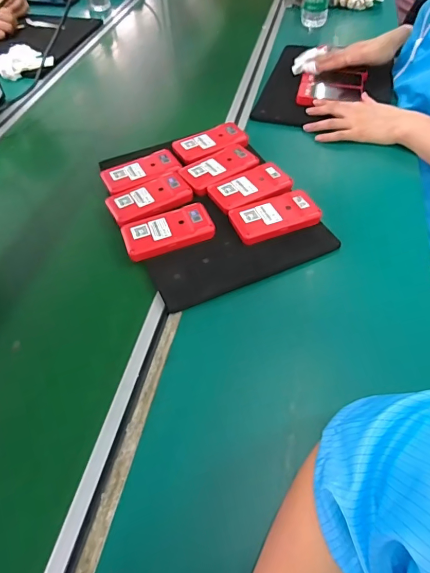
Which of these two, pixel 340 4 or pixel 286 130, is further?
pixel 340 4

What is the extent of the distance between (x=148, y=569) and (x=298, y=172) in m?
0.576

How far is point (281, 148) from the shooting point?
71.3 cm

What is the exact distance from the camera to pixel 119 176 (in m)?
0.625

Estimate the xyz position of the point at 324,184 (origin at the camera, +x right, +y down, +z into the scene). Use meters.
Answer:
(0.172, -0.160, 0.625)

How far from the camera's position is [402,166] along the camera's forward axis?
25.14 inches

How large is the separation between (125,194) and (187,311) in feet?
0.735

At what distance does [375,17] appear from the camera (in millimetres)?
1117

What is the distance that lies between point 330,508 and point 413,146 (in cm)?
59.9

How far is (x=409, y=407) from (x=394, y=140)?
0.547 metres

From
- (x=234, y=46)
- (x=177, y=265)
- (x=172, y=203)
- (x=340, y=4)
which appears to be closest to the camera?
(x=177, y=265)

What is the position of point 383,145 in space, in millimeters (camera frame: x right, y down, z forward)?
(291, -243, 686)

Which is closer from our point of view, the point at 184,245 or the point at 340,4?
the point at 184,245

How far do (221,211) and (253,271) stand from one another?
0.113 meters

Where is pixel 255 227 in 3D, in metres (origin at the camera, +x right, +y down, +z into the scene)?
(0.055, -0.080, 0.543)

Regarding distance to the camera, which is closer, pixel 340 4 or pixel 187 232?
pixel 187 232

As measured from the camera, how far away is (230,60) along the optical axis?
6.930ft

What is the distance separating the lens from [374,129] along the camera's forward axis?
2.231 feet

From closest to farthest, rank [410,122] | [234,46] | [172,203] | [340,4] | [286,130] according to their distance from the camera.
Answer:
1. [172,203]
2. [410,122]
3. [286,130]
4. [340,4]
5. [234,46]

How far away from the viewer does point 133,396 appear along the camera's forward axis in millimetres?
422

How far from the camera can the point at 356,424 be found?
28.9 centimetres

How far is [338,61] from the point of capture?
0.776 metres

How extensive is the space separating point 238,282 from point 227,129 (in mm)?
312
